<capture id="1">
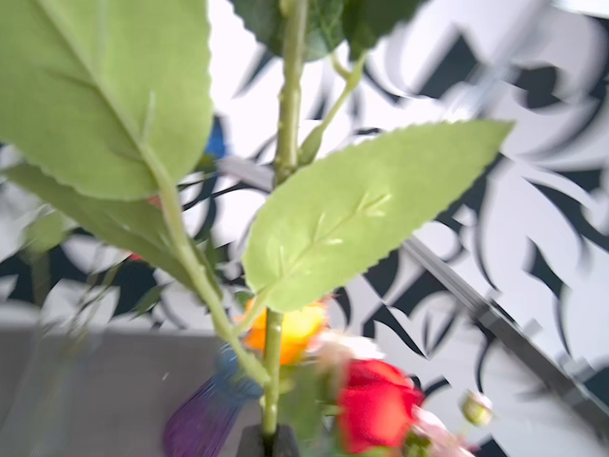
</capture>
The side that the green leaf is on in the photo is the right.
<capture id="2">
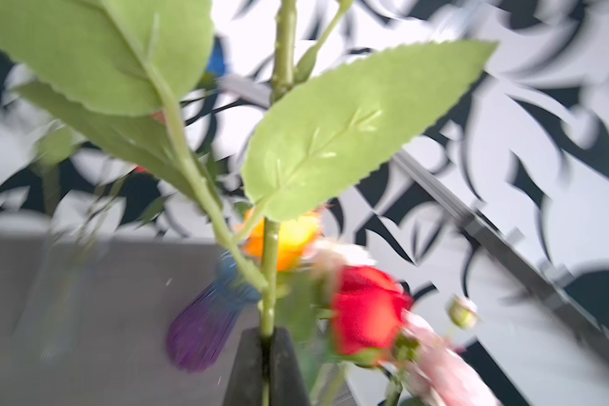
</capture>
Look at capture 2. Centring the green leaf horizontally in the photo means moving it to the left.
